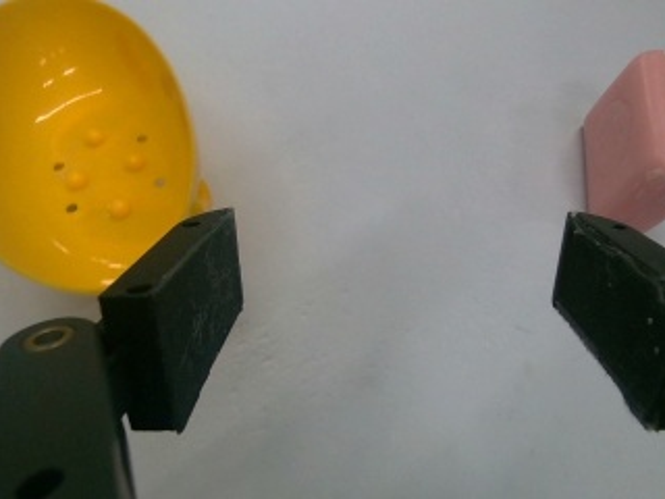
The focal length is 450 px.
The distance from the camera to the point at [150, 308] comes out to 0.074 m.
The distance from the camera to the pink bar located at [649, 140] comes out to 0.177 m.
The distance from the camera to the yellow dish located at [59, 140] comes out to 0.186 m.
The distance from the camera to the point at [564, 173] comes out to 0.227 m.
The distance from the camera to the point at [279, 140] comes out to 0.225 m.
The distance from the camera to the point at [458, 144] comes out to 0.231 m.
